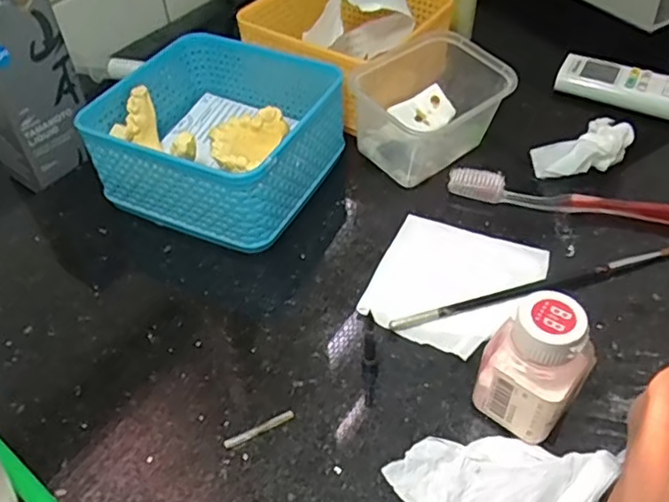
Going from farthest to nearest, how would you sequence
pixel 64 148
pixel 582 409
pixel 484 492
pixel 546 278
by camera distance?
1. pixel 64 148
2. pixel 546 278
3. pixel 582 409
4. pixel 484 492

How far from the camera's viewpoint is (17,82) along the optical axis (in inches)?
15.13

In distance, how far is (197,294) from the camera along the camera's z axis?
1.175 ft

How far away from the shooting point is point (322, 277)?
0.36 metres

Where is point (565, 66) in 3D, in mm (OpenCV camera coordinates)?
(202, -161, 522)

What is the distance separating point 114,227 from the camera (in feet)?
1.31

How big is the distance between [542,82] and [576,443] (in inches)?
18.71

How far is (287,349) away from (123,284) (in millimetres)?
111

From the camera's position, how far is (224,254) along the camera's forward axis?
1.248 ft

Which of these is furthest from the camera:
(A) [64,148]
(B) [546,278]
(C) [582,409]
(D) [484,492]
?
(A) [64,148]

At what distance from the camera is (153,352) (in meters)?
0.33

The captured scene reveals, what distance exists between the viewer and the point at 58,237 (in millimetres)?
395

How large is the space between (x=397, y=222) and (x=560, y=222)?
0.349 feet

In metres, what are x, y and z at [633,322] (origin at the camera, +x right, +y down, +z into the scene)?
(0.169, 0.040, 0.333)

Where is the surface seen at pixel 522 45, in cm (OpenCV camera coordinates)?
(20.5, -22.4, 65.5)

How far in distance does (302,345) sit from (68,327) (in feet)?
0.43

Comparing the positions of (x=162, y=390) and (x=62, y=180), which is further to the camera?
(x=62, y=180)

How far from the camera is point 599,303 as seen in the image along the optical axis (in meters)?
0.34

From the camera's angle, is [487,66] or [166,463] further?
[487,66]

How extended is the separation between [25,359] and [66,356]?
0.068 feet

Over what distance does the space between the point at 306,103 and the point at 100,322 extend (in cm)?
20.6

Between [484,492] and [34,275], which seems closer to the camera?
[484,492]

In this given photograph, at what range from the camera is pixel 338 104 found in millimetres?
409
